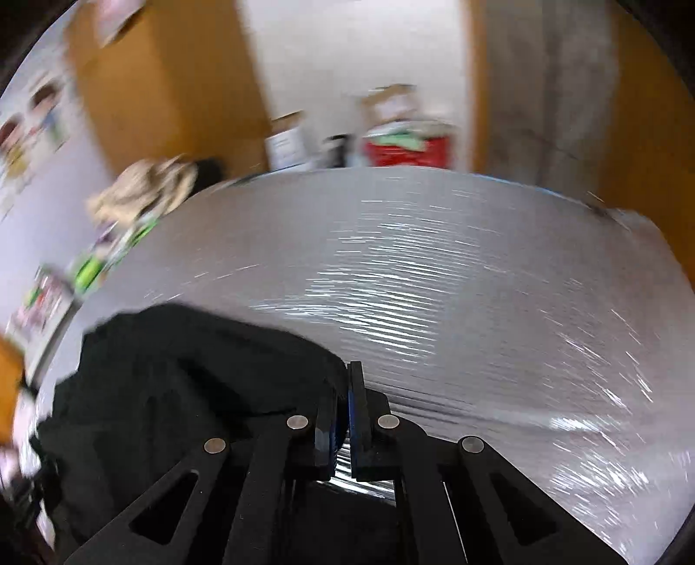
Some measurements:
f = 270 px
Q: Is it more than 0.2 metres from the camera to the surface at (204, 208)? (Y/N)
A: Y
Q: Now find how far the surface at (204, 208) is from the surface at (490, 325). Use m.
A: 0.439 metres
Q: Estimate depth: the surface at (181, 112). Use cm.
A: 63.9 centimetres
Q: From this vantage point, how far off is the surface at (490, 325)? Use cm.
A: 16.7 centimetres
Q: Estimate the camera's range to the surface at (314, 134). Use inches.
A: 44.7 inches
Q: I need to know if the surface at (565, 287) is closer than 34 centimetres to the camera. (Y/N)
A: Y
